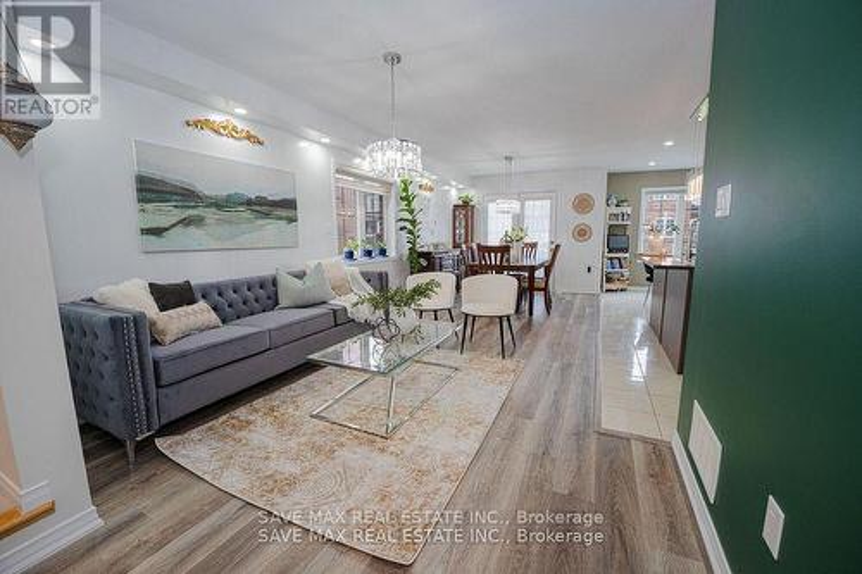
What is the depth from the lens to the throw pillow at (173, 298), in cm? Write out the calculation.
Opposite edges: (152, 296), (196, 296)
Physical size parallel to the image plane ≈ 33.4 cm
Size in pixels = 196 - 152 = 44 px
Focal length ≈ 360 px
Distance from the camera = focal length × physical size / size in pixels = 360 × 33.4 / 44 = 273.3 cm
